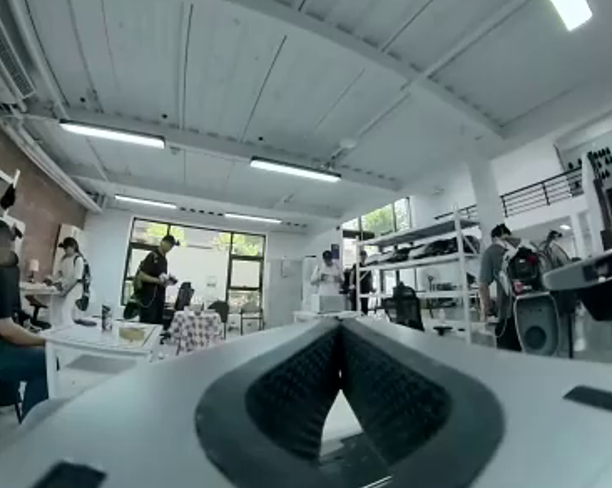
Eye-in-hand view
What is the depth value of the point at <173, 2>? Measure in cm. Tell me briefly.
In camera coordinates, the point at <173, 2> has a depth of 123 cm.
What is the depth value of the point at <457, 96>? Measure in cm. Tell me briefly.
In camera coordinates, the point at <457, 96> has a depth of 200 cm.
What is the depth value of the point at <163, 156>? Measure in cm. Tell me briefly.
In camera coordinates, the point at <163, 156> has a depth of 362 cm.
